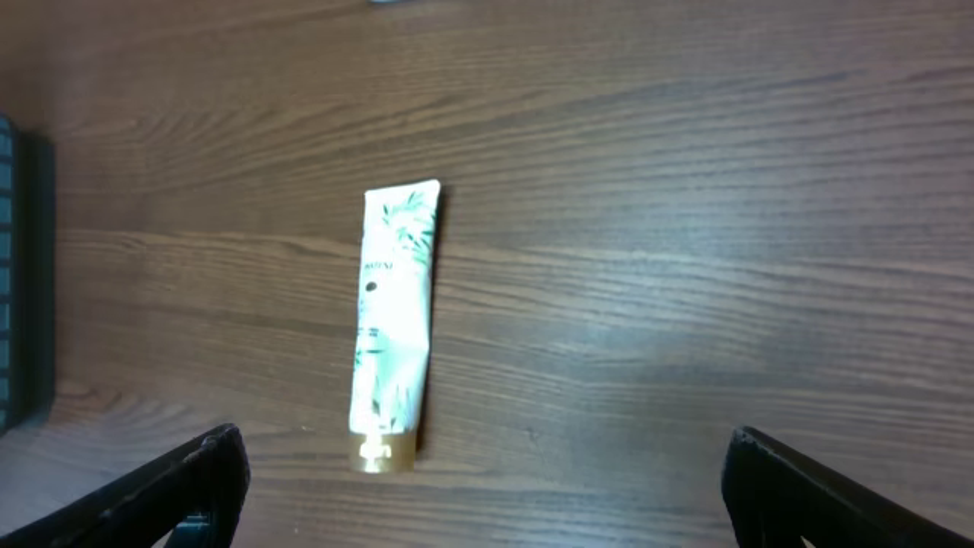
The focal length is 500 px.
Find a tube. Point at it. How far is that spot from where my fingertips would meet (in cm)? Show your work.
Where the fingertips would meet: at (481, 453), depth ≈ 9.5 cm
Tube: at (401, 206), depth ≈ 37.8 cm
Ahead = object depth - fingertip depth = 37.8 - 9.5 = 28.3 cm
Right of the fingertips ≈ -6.2 cm
Down from the fingertips ≈ -8.5 cm
Total distance = sqrt(ahead^2 + right^2 + down^2) = sqrt(28.3^2 + (-6.2)^2 + (-8.5)^2) = 30.2 cm
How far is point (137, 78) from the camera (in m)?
0.529
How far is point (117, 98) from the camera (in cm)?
53.6
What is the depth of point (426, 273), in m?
0.371
